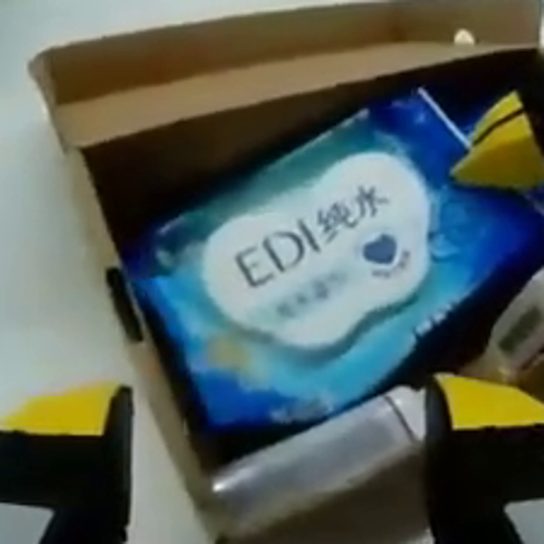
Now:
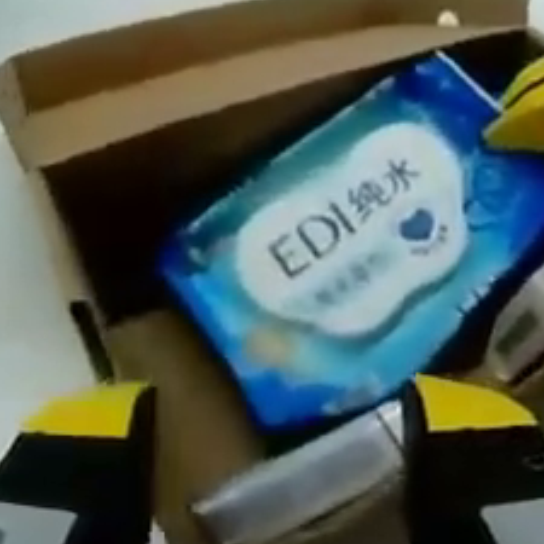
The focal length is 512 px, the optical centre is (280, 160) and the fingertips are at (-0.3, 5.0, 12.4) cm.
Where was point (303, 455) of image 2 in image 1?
[311, 438]
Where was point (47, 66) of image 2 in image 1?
[77, 62]
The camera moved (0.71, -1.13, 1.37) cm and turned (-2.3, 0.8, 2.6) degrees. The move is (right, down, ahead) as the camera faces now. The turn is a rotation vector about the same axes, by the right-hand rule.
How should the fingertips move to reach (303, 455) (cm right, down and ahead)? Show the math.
Same point in image 1: (311, 438)
Lens distortion: too large to triangulate
Depth ≈ 16.6 cm
Right of the camera ≈ 0.8 cm
Down from the camera ≈ 10.9 cm
From the fingertips = (right, down, depth) - fingertips = (0.8, 10.9, 16.6) - (-0.3, 5.0, 12.4) = (1.1, 5.9, 4.2) cm
Would the fingertips close on that exact spot? no
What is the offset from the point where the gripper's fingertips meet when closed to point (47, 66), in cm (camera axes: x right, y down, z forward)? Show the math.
Same point in image 1: (77, 62)
Lens distortion: too large to triangulate
Depth ≈ 30.7 cm
Right of the camera ≈ -15.3 cm
Down from the camera ≈ -6.1 cm
From the fingertips = (right, down, depth) - fingertips = (-15.3, -6.1, 30.7) - (-0.3, 5.0, 12.4) = (-15.0, -11.1, 18.3) cm
Would the fingertips close on that exact spot? no
